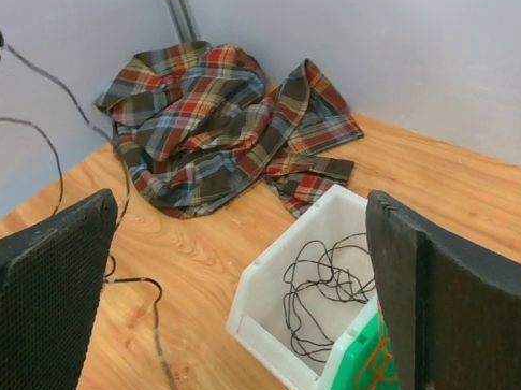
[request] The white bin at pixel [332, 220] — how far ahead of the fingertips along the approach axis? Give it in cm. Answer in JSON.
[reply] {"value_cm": 17.5}
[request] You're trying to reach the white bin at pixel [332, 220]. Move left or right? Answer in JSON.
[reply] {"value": "right"}
